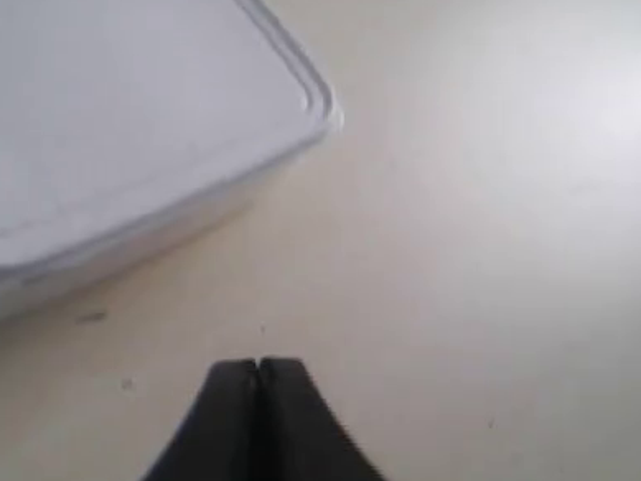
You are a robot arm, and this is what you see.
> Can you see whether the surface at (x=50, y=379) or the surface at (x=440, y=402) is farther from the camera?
surface at (x=440, y=402)
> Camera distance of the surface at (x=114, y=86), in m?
0.312
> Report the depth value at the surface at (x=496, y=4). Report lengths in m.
0.537
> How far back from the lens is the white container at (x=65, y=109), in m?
0.297
